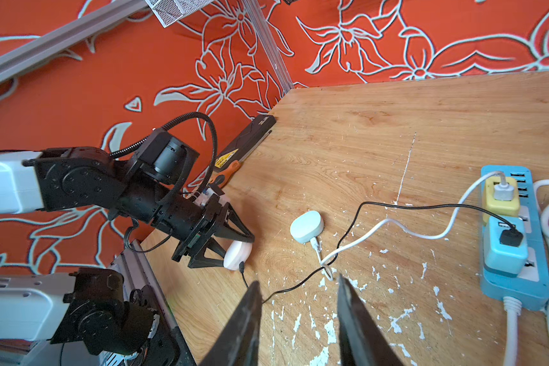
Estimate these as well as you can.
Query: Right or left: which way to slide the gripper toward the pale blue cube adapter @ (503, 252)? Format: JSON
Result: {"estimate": "right"}
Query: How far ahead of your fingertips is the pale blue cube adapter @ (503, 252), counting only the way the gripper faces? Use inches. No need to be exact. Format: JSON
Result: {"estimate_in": 3}
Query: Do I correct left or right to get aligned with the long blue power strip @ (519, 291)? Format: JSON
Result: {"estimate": "right"}
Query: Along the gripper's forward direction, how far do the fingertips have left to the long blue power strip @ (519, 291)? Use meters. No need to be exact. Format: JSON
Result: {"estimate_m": 0.08}
